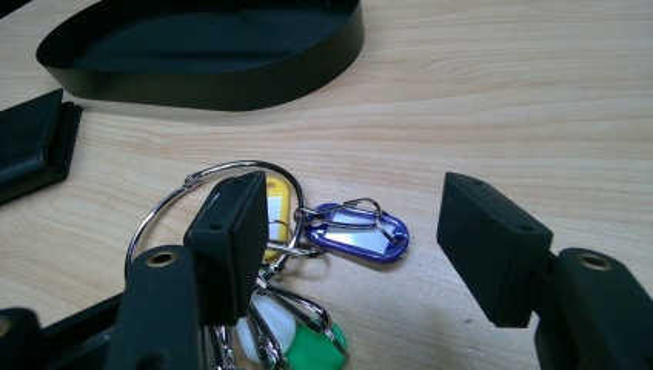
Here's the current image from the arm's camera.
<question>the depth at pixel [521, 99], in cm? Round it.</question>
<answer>18</answer>
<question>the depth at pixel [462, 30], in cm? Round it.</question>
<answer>24</answer>
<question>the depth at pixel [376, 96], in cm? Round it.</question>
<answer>21</answer>
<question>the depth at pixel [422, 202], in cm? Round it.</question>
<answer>15</answer>
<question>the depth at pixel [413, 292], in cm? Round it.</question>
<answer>13</answer>
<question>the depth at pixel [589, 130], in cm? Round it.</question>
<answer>16</answer>
